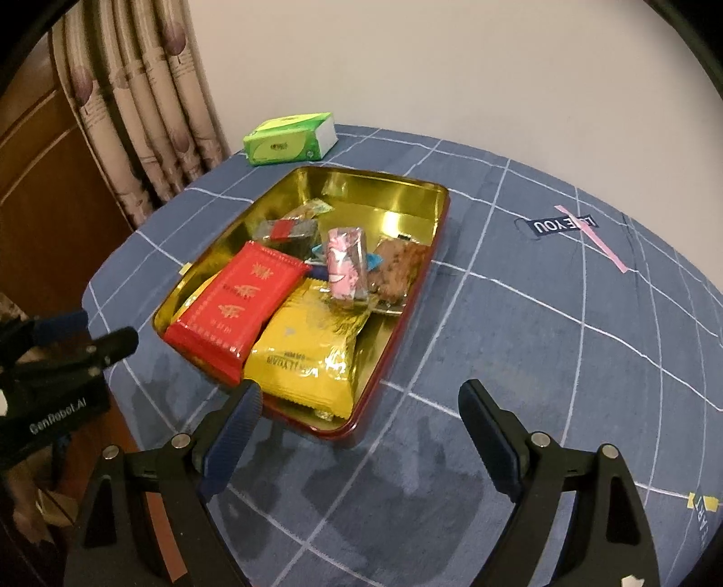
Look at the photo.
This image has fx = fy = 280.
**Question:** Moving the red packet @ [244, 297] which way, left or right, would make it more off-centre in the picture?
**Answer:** left

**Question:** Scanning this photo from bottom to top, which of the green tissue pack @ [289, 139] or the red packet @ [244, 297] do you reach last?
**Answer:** the green tissue pack

